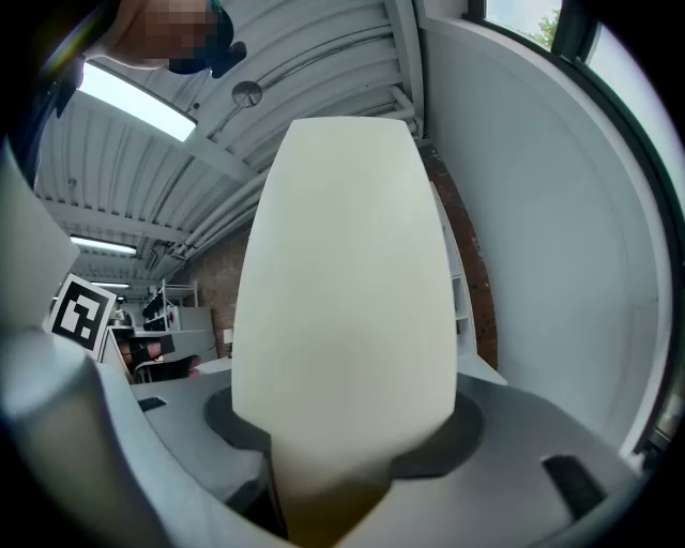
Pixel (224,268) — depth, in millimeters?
Approx. 2150 mm

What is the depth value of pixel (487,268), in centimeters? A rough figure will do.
Approx. 104 cm

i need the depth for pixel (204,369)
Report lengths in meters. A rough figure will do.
Approx. 1.43 m

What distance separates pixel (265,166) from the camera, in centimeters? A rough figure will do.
Approx. 168 cm

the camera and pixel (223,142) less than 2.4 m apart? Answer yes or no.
Yes

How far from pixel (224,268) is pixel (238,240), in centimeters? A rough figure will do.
Approx. 50 cm

